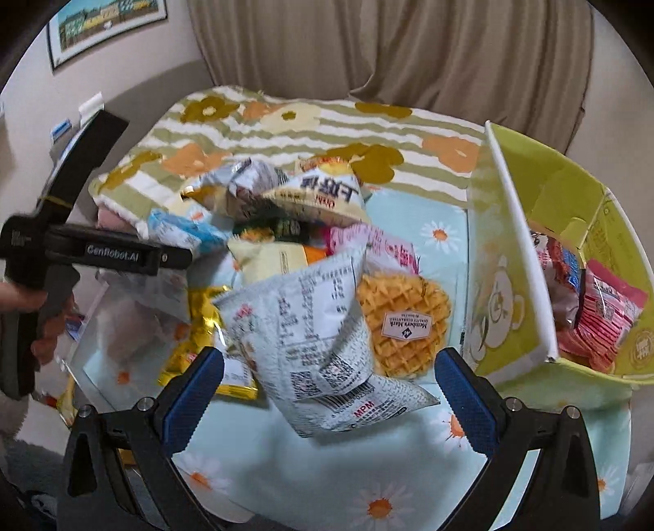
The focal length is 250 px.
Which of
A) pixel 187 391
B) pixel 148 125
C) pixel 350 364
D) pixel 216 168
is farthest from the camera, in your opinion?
pixel 148 125

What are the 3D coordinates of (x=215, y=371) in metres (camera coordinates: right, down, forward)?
(-0.048, 0.039, 0.094)

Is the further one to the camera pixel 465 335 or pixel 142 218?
pixel 142 218

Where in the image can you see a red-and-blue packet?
(566, 262)

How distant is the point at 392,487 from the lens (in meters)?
0.146

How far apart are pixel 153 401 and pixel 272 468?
150 mm

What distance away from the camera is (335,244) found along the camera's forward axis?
235 mm

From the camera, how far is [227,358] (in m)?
0.176

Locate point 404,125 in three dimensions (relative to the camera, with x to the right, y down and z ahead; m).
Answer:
(0.314, -0.647, 0.865)

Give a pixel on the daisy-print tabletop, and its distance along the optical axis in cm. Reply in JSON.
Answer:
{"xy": [446, 262], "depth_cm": 26.6}

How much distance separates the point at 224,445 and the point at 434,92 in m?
1.527

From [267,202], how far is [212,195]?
0.243 ft

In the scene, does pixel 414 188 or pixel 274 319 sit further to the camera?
pixel 414 188

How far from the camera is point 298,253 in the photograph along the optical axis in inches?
8.37

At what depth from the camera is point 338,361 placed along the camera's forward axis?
106mm

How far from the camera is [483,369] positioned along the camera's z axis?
0.481 feet

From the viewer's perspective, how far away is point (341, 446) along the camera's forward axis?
6.70 inches

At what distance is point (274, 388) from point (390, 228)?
9.45 inches

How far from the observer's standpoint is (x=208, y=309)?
19.4cm
